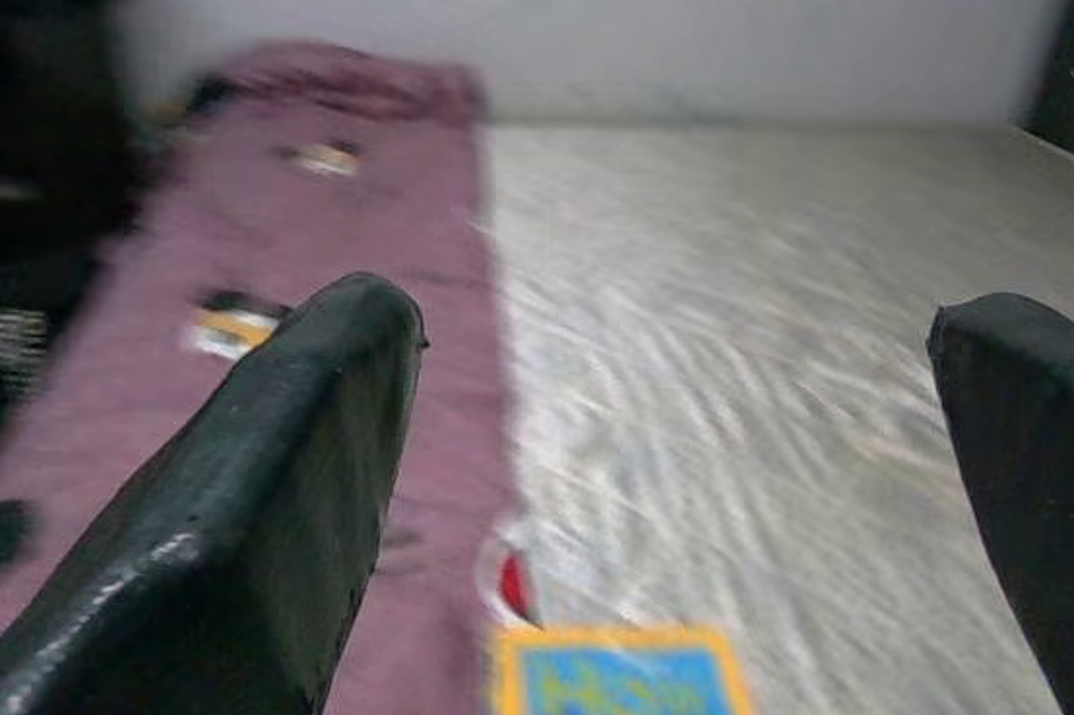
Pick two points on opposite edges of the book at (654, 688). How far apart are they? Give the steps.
True size ≈ 16.0 cm
Endpoints: (491, 688), (747, 688)
Apparent size = 747 − 491 = 256 px
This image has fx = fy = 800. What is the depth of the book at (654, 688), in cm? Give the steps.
Distance = focal length × true size ÷ apparent size = 800 × 16.0 ÷ 256 = 50.0 cm
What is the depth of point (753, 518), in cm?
64.2
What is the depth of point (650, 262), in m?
1.031
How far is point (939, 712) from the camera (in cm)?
50.2
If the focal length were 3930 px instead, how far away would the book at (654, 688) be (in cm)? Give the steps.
Distance = focal length × true size ÷ apparent size = 3930 × 16.0 ÷ 256 = 245.6 cm
